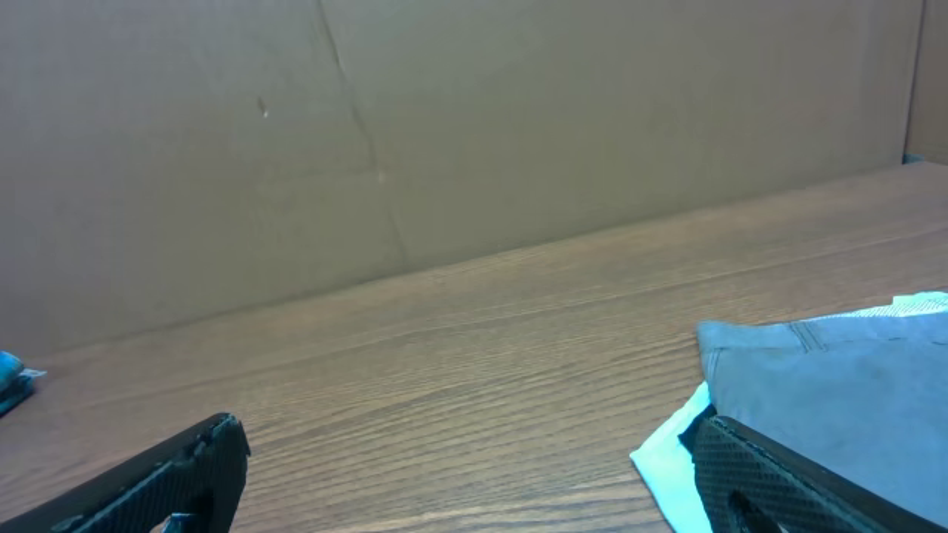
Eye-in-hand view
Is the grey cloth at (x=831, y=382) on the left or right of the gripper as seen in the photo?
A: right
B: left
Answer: A
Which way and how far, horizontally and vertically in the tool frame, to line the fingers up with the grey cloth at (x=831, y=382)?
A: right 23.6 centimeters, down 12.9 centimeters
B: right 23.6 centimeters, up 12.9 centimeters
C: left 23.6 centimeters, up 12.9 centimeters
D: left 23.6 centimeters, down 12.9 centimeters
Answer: A
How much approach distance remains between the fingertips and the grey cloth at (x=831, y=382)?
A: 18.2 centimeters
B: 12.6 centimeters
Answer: A
